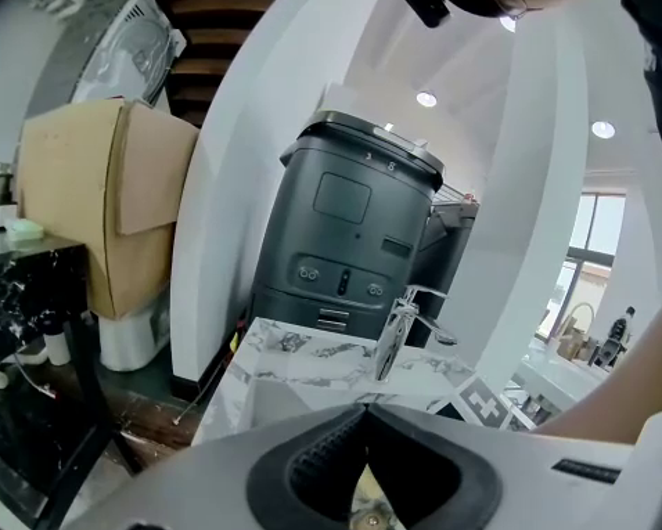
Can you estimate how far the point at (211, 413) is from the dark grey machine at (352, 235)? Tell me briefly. Around 58.2 cm.
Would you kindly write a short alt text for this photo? Wide-angle gripper view of a marble-patterned sink counter with a metal tap, a tall dark grey unit behind it and a cardboard box to the left.
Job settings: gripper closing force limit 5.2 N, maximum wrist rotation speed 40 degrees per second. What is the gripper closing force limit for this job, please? 5.2 N
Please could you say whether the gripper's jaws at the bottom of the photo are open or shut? The gripper's jaws look open, with a gap between them.
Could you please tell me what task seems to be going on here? A gripper is being held over or near a marble-patterned counter with a metal tap, though the exact task isn't clear.
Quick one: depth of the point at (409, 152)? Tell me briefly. 58.6 cm or so.
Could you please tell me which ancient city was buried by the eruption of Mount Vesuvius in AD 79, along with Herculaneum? Pompeii
